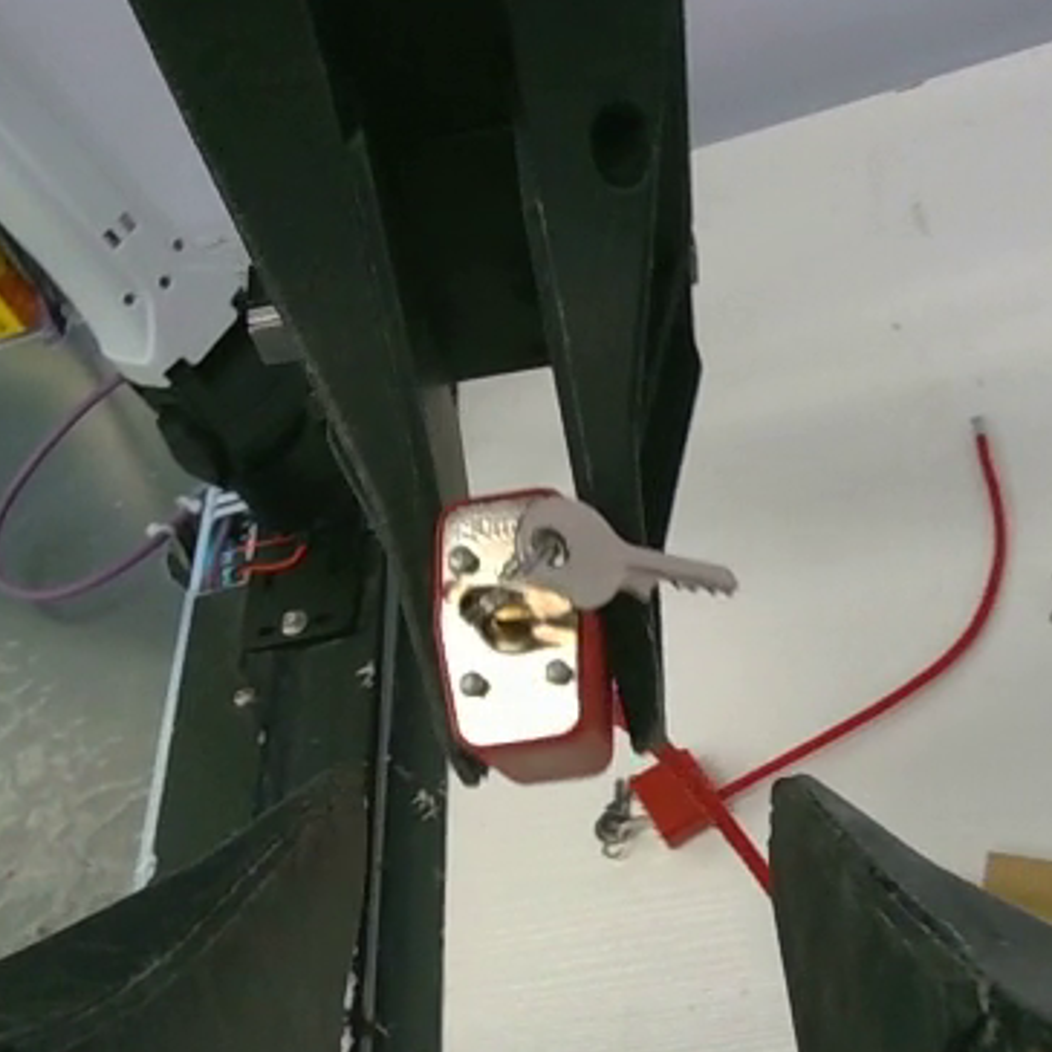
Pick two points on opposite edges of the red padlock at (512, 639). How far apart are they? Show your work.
True size ≈ 2.0 cm
Endpoints: (441, 651), (600, 626)
Size in pixels = sqrt((600 - 441)^2 + (651 - 626)^2) = 161 px
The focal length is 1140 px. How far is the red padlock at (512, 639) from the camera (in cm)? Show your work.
Depth = focal length * true size / size in pixels = 1140 * 2.0 / 161 = 14.2 cm
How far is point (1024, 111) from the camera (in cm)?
66.4
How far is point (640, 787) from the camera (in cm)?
49.6
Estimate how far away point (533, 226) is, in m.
0.146
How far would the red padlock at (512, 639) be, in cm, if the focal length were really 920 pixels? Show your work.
Depth = focal length * true size / size in pixels = 920 * 2.0 / 161 = 11.4 cm
